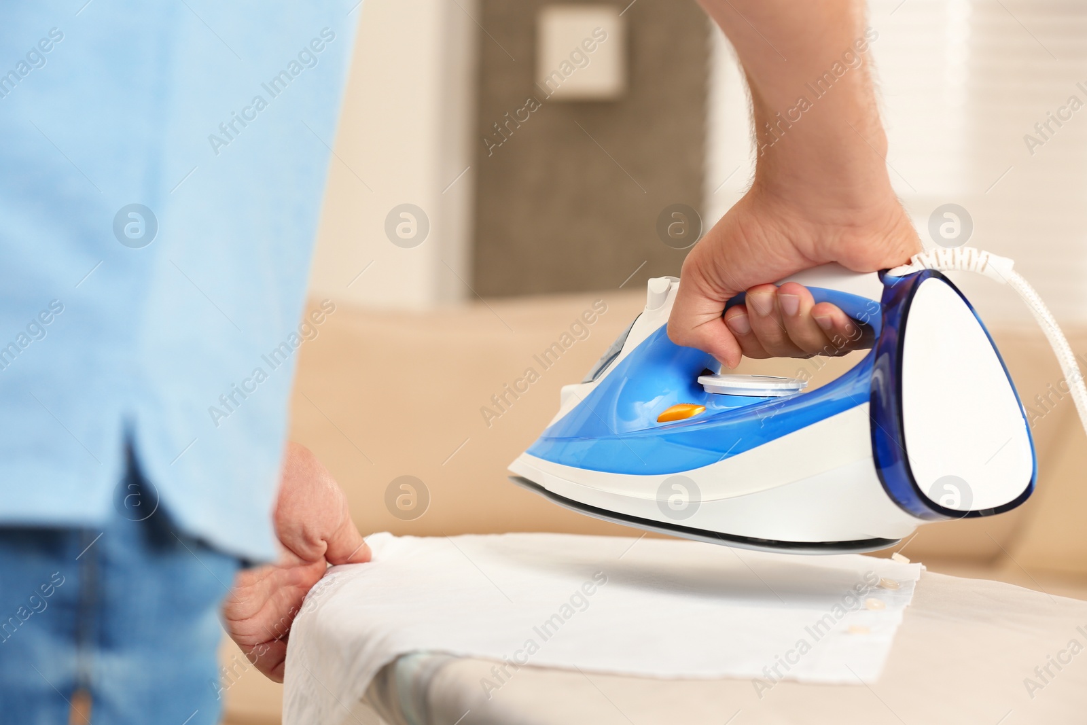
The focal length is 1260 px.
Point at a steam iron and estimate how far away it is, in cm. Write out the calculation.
Position in the image: (797, 437)
Endpoints: (510, 467), (1019, 402)
Apparent span = √((1019 − 510)² + (467 − 402)²) = 513 px
Real span ≈ 25.8 cm
Depth = focal length × real span ÷ apparent span = 1260 × 25.8 ÷ 513 = 63.4 cm
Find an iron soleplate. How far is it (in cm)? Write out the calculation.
Position in the image: (708, 535)
Endpoints: (512, 480), (894, 545)
Apparent span = √((894 − 512)² + (545 − 480)²) = 387 px
Real span ≈ 20.1 cm
Depth = focal length × real span ÷ apparent span = 1260 × 20.1 ÷ 387 = 65.4 cm
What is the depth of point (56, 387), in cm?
41.2
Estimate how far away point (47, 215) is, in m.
0.412
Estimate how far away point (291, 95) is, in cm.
44.4
